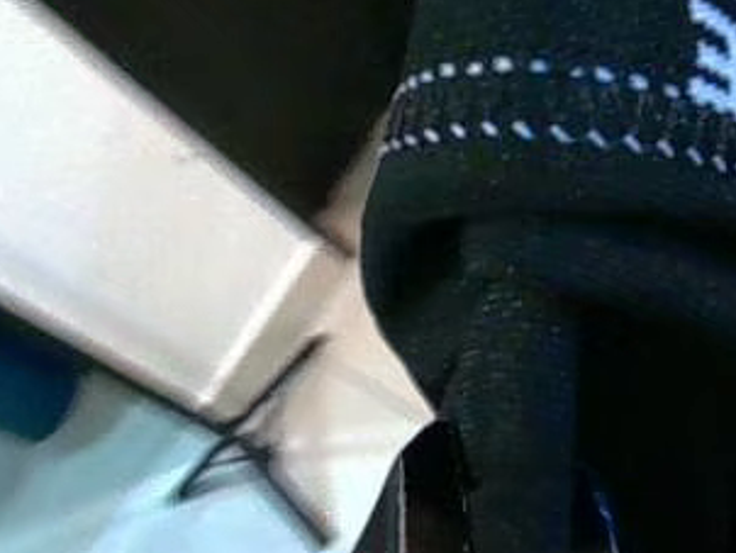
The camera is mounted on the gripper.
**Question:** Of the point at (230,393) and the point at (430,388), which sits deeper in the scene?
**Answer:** The point at (230,393).

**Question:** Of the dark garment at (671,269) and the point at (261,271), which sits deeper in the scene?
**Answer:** The point at (261,271).

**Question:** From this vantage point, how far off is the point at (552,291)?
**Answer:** About 0.086 metres.

